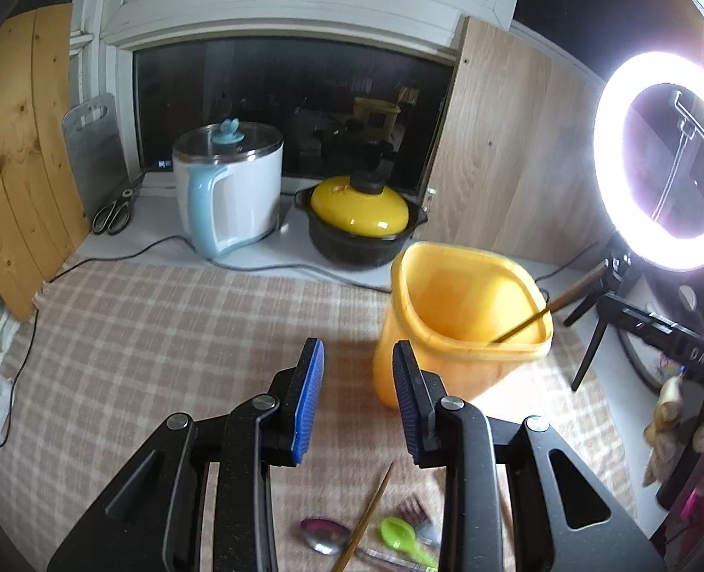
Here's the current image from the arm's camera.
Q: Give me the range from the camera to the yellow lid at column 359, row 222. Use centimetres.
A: 36.4 centimetres.
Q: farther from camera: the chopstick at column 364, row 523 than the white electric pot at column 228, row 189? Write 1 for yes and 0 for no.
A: 0
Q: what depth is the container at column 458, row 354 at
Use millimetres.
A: 180 millimetres.
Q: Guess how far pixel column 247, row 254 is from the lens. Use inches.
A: 16.1 inches.
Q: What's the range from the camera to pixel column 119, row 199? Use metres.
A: 0.421 metres.
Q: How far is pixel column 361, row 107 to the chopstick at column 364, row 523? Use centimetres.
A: 59.2 centimetres.
